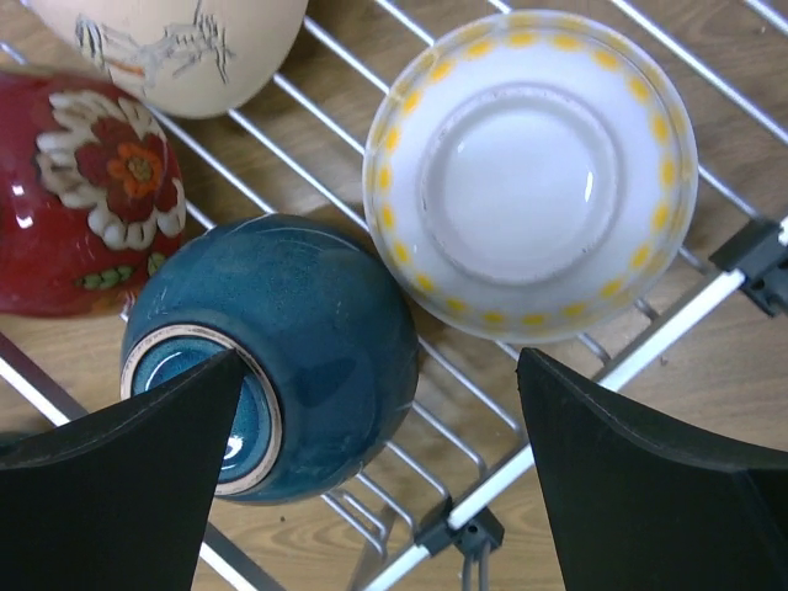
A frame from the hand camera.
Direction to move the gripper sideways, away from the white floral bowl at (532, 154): left.
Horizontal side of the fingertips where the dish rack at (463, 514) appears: right
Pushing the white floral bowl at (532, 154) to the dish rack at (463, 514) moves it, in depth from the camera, farther
